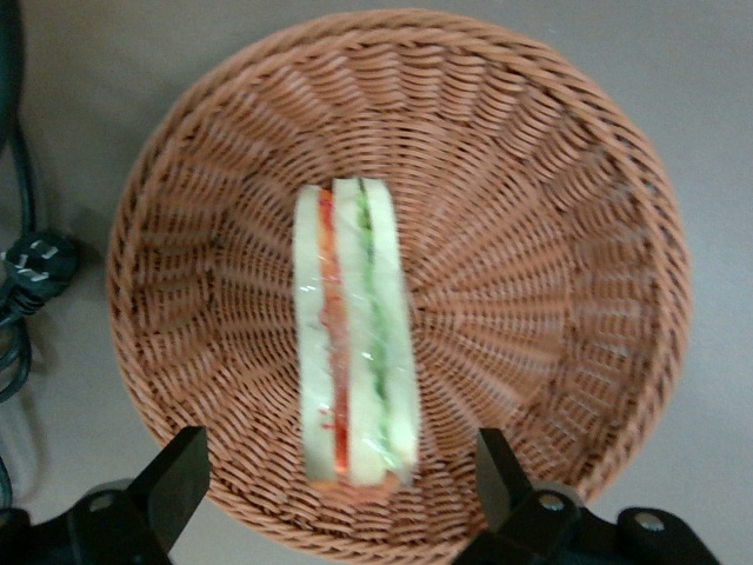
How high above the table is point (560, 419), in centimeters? 2.5
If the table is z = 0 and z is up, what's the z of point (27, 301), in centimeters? 1.7
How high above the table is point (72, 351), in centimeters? 0.0
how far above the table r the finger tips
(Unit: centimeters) 12.7
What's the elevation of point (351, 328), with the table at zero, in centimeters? 7.8
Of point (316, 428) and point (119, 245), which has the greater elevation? point (316, 428)
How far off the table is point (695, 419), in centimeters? 0.0
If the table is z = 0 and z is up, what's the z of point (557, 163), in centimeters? 2.5
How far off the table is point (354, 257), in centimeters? 5.3
